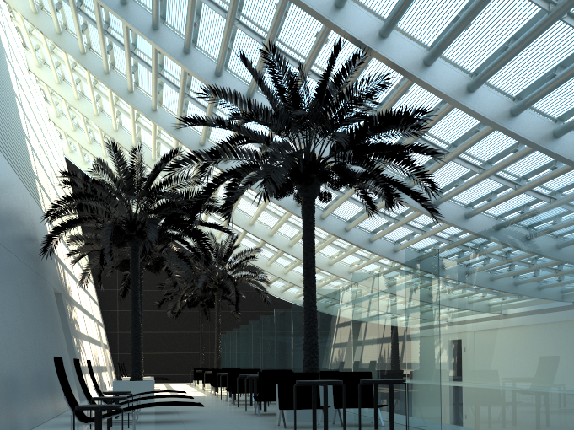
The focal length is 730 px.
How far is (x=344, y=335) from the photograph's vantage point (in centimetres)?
1544

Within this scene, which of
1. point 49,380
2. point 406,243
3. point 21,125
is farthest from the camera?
point 406,243

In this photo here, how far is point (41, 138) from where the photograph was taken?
29.3 m

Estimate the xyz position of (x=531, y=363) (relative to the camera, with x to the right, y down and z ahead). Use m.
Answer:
(2.64, 1.59, 7.74)

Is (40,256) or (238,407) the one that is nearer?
(238,407)

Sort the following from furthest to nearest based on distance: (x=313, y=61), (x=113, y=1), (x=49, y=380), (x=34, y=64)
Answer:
(x=34, y=64), (x=113, y=1), (x=313, y=61), (x=49, y=380)

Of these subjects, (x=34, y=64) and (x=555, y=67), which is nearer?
(x=555, y=67)

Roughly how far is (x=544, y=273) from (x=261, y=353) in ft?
56.1

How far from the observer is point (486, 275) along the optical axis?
8971 mm

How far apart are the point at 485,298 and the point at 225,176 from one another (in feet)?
21.5

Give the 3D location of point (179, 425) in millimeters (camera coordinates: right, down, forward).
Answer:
(-1832, 3527, 12057)

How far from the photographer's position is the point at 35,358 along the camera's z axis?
1389 centimetres

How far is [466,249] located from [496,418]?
7.48 ft

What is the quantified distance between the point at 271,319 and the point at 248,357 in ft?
19.0

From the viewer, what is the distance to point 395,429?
1081cm

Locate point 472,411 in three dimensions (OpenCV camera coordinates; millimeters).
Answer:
(2375, 2483, 9083)

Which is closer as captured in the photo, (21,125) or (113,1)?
(113,1)

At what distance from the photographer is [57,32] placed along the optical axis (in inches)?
1005

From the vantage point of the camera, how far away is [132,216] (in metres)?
19.1

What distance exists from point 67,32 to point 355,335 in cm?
1721

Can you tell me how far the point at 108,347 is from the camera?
40.7m

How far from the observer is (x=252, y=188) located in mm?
25771

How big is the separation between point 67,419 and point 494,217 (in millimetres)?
12880
